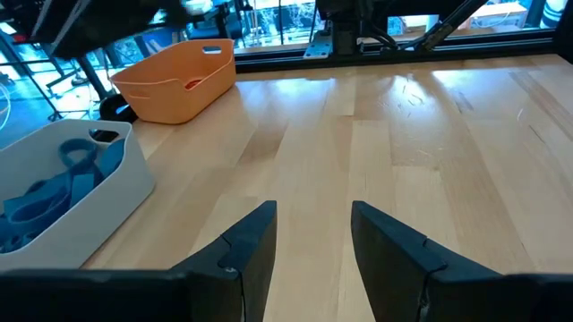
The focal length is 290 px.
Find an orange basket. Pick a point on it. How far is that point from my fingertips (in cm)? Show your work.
Where the fingertips would meet: pixel (315, 214), depth ≈ 11.0 cm
Orange basket: pixel (174, 83), depth ≈ 42.1 cm
Forward = object depth - fingertip depth = 42.1 - 11.0 = 31.1 cm
Right of the fingertips ≈ -17.8 cm
Down from the fingertips ≈ -13.7 cm
Straight-line distance = sqrt(forward^2 + right^2 + down^2) = sqrt(31.1^2 + (-17.8)^2 + (-13.7)^2) = 38.4 cm
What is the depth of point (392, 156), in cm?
33.2
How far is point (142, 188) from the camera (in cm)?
32.8
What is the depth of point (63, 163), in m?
0.360
